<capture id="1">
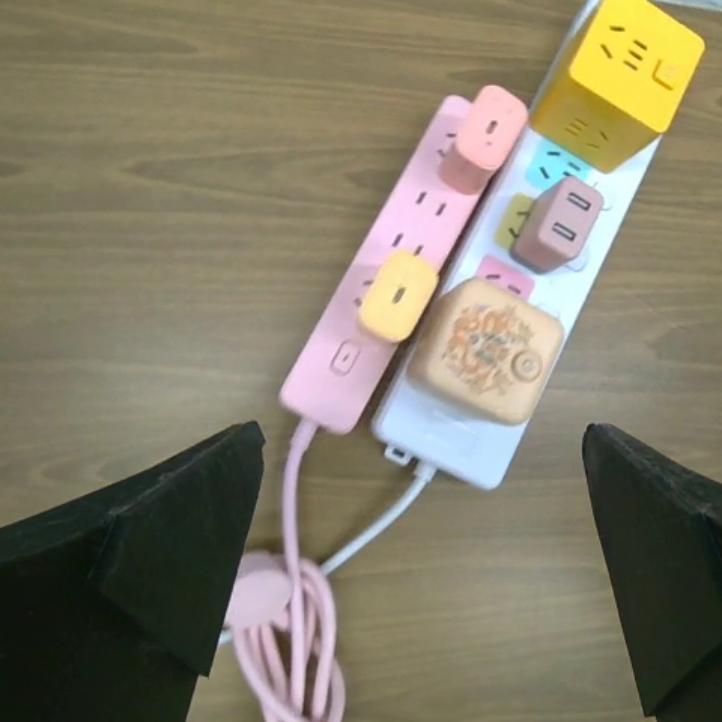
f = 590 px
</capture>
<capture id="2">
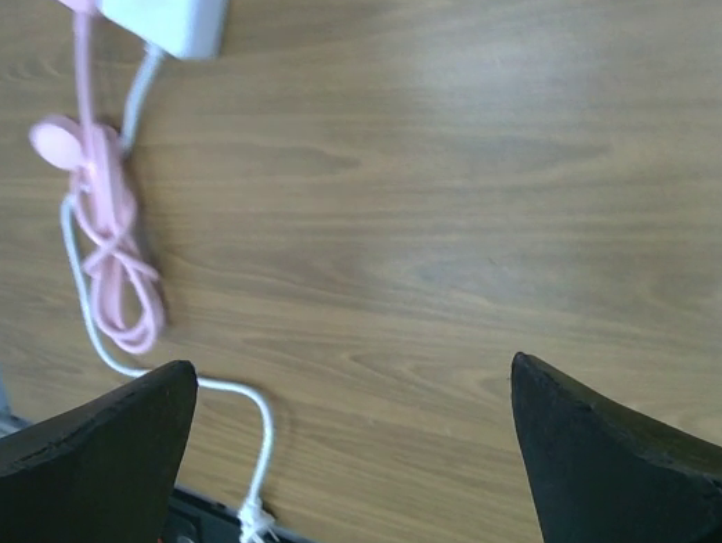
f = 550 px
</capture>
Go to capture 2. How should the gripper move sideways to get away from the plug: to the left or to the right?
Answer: Right.
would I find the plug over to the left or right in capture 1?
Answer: Right.
